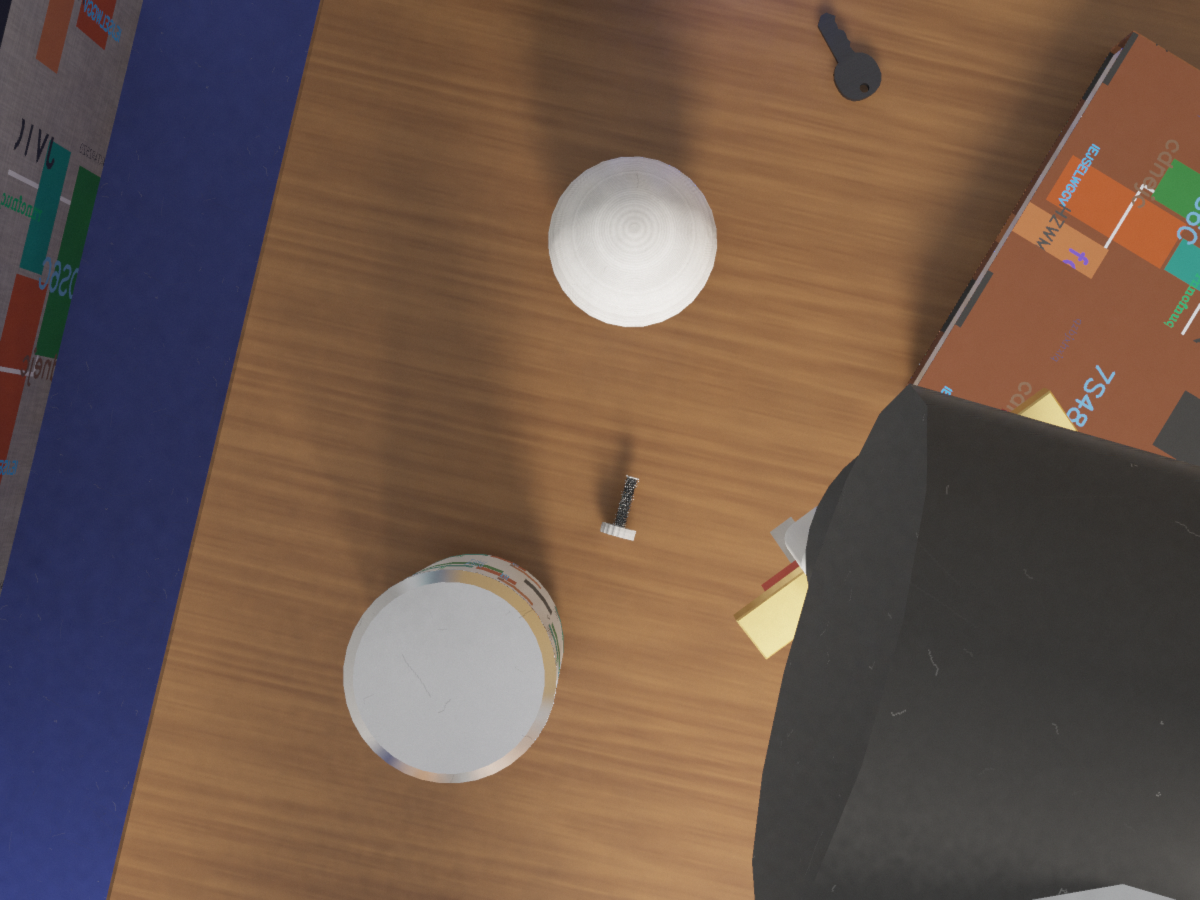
1. Compute the depth of the bolt at pixel (622, 513) in camera coordinates.
I'd say 625 mm.
2. Is pixel (1178, 422) or is the can at pixel (455, 668) the farther one from the camera?
Pixel (1178, 422) is the more distant one.
3. What is the distance between the camera and the ball at pixel (632, 241)?
Its depth is about 570 mm.
4. Less than 300 mm from the camera: is that where the key at pixel (849, 63) is?
No
5. So how far away from us is pixel (1112, 167) in this picture?
Its depth is about 609 mm.
6. Which is nearest the camera out of pixel (359, 685) and pixel (1083, 123)?
That would be pixel (359, 685).
